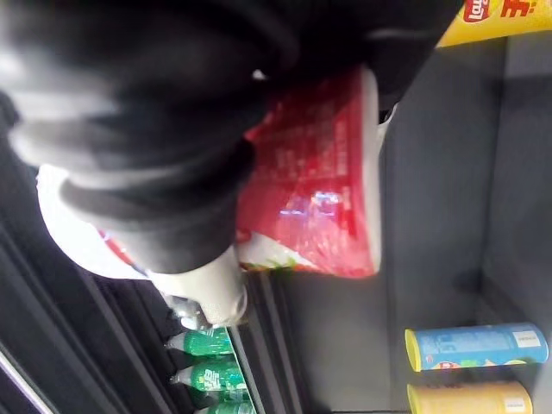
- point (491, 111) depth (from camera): 16.1 inches
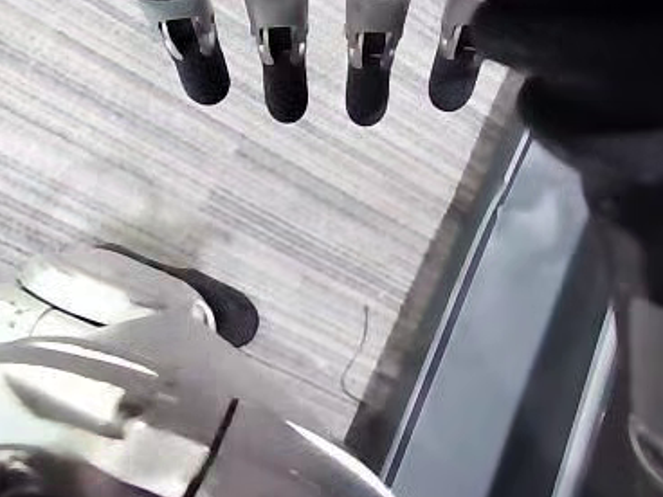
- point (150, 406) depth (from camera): 5.6 inches
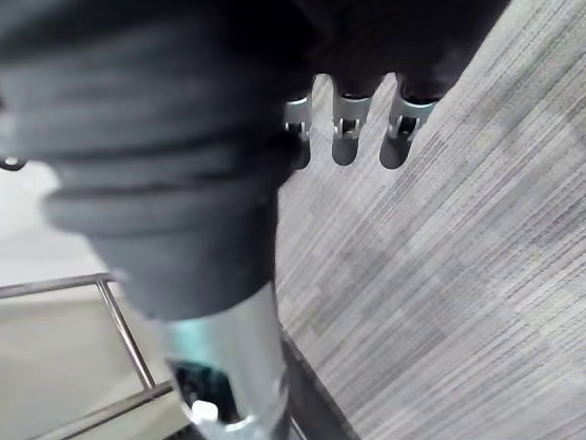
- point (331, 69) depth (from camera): 3.2 inches
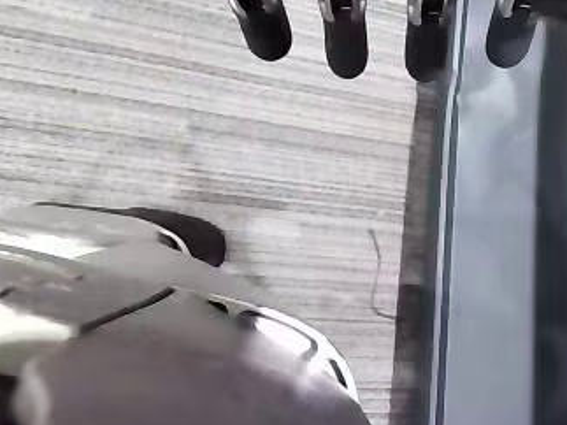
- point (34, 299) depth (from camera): 6.1 inches
